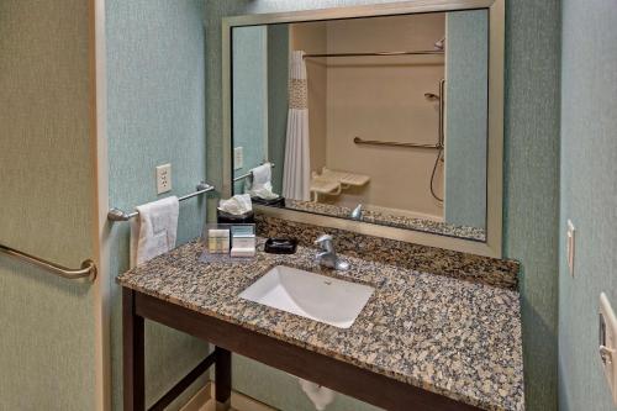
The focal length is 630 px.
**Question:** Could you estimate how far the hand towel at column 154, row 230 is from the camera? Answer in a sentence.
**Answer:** The range from the camera to the hand towel at column 154, row 230 is 2.438 m.

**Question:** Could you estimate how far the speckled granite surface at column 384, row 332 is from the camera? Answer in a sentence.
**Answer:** The range from the camera to the speckled granite surface at column 384, row 332 is 1.934 m.

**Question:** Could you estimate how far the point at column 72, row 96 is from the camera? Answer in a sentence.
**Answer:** The range from the camera to the point at column 72, row 96 is 2.262 m.

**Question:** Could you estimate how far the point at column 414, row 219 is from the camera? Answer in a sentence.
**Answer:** The range from the camera to the point at column 414, row 219 is 2.370 m.

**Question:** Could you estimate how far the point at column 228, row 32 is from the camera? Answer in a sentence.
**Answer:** The range from the camera to the point at column 228, row 32 is 2.623 m.

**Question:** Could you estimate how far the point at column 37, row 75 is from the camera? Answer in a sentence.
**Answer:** The range from the camera to the point at column 37, row 75 is 2.325 m.

